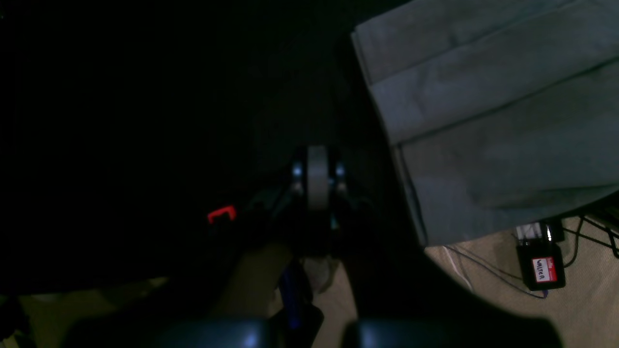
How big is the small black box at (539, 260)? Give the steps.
Physical span ≈ 13.4 cm
Opposite edges: (537, 242), (544, 289)
Apparent span = √((544 − 537)² + (289 − 242)²) = 48 px
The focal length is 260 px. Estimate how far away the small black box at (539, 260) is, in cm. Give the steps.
Depth = focal length × physical span ÷ apparent span = 260 × 13.4 ÷ 48 = 72.6 cm
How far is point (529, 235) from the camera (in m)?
0.773
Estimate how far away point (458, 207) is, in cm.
17.3
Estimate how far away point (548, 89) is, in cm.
16.7
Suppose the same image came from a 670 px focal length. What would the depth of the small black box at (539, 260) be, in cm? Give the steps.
Depth = focal length × physical span ÷ apparent span = 670 × 13.4 ÷ 48 = 187.0 cm
